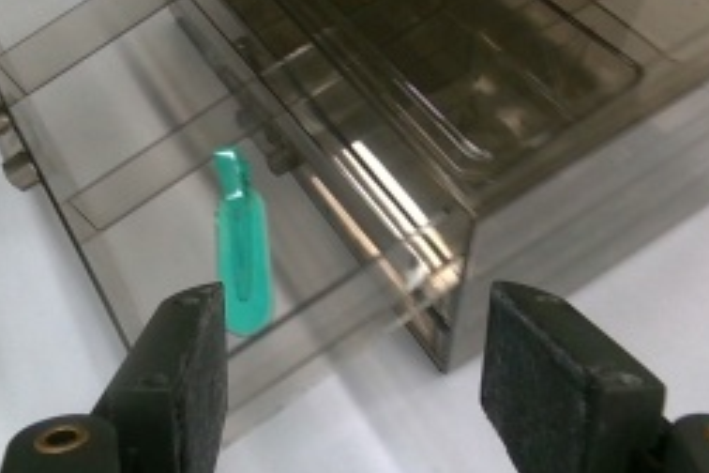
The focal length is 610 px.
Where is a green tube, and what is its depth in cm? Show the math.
Location: (243, 249)
Endpoints: (218, 243), (265, 239)
Size in pixels = sqrt((265 - 218)^2 + (243 - 239)^2) = 47 px
Actual size ≈ 1.3 cm
Distance from the camera = focal length * actual size / size in pixels = 610 * 1.3 / 47 = 16.9 cm
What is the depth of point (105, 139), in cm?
29.5
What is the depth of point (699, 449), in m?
0.07
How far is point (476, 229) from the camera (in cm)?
12.9
